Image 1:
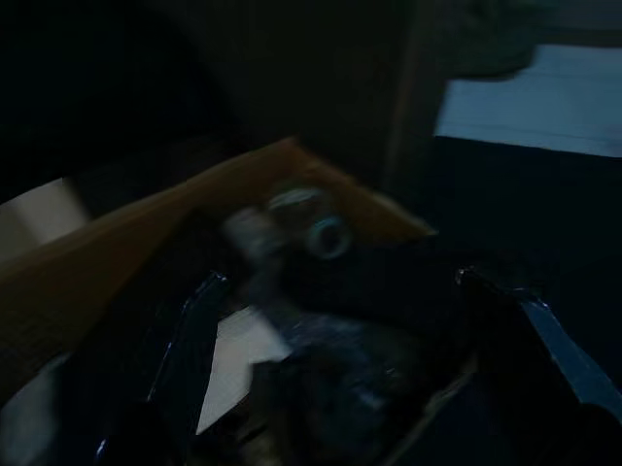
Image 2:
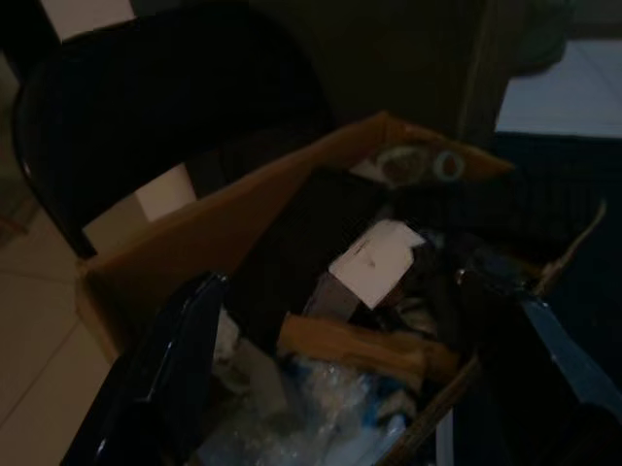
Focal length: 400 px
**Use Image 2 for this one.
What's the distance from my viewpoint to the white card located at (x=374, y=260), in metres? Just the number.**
0.349

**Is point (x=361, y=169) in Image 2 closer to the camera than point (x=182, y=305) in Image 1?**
no

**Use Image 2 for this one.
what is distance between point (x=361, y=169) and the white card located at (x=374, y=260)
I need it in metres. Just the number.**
0.157

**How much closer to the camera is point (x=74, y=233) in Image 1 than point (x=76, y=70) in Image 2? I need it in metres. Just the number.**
0.100

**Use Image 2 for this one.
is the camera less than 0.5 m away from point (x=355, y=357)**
yes

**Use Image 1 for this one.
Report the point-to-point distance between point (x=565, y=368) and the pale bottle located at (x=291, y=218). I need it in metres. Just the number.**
0.339

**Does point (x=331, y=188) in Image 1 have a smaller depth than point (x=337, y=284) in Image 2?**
no

